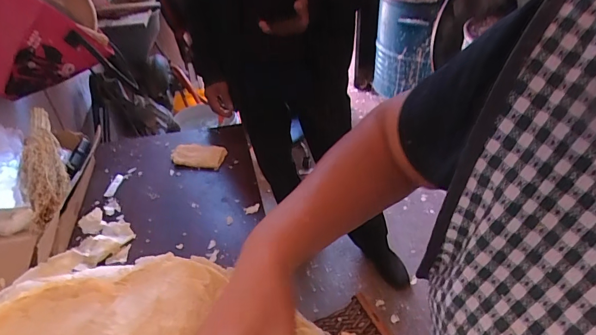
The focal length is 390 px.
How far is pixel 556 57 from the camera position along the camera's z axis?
0.182 metres

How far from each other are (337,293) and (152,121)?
0.982 meters

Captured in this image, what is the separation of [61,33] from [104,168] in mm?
363

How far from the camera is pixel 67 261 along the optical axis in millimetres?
597

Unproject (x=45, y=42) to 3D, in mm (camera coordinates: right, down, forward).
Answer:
(-616, -306, 956)

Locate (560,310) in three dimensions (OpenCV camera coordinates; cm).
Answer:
(11.7, 6.4, 17.5)

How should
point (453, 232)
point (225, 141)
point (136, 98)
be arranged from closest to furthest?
point (453, 232) → point (225, 141) → point (136, 98)

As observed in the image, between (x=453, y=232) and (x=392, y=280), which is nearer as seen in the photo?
(x=453, y=232)

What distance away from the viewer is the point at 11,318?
465 millimetres

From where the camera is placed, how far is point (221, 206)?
806 millimetres

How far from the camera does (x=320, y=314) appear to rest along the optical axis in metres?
1.465

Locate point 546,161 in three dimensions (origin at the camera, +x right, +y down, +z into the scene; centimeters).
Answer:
(11.4, -0.3, 18.0)

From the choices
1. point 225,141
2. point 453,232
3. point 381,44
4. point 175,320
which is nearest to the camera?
point 453,232

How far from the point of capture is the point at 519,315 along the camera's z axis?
0.187 metres

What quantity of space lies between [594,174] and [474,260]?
0.218 ft

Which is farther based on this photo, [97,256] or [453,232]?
[97,256]

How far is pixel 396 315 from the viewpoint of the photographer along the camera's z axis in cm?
141.1

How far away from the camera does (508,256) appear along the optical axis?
195 millimetres

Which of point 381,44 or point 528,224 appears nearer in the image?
point 528,224

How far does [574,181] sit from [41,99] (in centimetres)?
153.1

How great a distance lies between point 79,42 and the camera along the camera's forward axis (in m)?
1.015

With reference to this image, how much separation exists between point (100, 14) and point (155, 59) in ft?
1.215

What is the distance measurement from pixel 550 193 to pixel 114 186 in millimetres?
867
